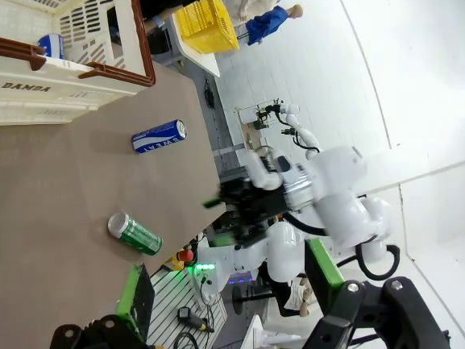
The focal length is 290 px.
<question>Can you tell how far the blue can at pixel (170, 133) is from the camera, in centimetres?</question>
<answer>69.0 centimetres.</answer>
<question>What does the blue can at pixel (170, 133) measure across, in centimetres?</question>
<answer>4.9 centimetres.</answer>
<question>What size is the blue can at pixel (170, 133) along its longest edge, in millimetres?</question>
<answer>140 millimetres.</answer>
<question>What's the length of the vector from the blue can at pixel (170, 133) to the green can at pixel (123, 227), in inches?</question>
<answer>10.0 inches.</answer>
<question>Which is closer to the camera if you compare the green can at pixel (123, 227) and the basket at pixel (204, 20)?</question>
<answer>The green can.</answer>
